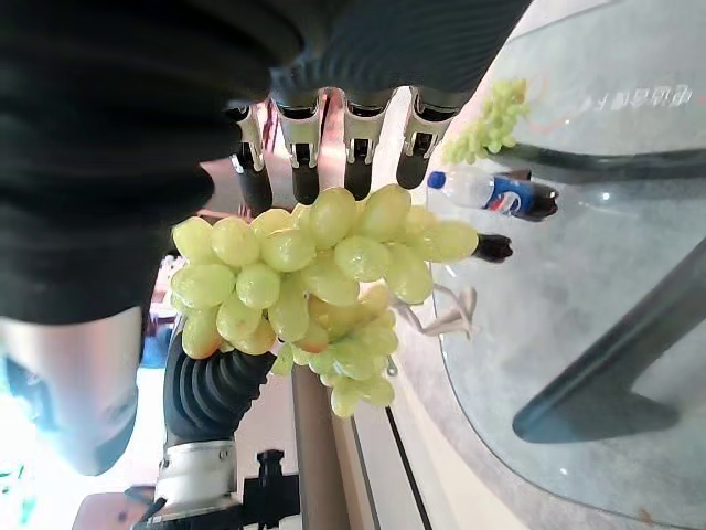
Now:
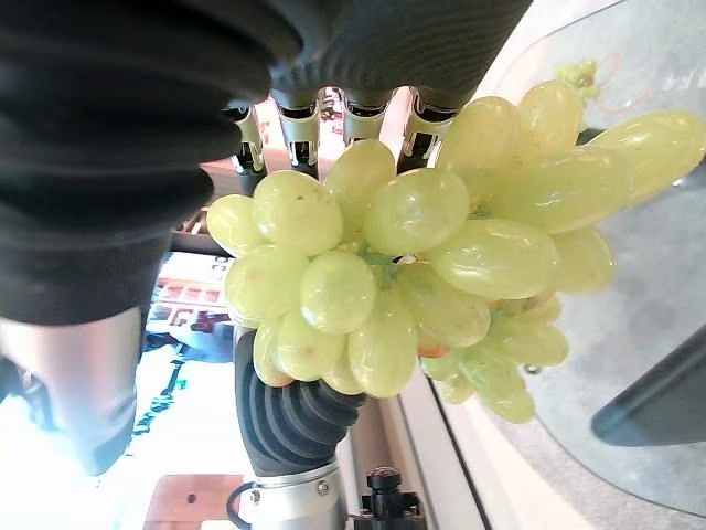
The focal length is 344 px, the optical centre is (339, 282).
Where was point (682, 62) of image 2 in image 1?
[607, 85]
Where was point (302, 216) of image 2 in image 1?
moved
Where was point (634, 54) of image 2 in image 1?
[566, 75]
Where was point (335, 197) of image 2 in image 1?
moved
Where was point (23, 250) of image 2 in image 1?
on the gripper
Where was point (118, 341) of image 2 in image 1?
on the gripper
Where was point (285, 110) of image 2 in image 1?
on the gripper
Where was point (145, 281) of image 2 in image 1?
on the gripper
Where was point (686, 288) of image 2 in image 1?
[601, 296]
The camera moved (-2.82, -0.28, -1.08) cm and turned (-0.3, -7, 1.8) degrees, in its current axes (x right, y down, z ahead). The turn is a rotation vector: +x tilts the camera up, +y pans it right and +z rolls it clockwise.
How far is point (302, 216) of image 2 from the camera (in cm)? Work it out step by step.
Match in image 1: it moved, so can't triangulate
Depth by eye ≈ 9.5 cm
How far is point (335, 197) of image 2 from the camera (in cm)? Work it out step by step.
Match in image 1: it moved, so can't triangulate
Depth by eye ≈ 10.4 cm
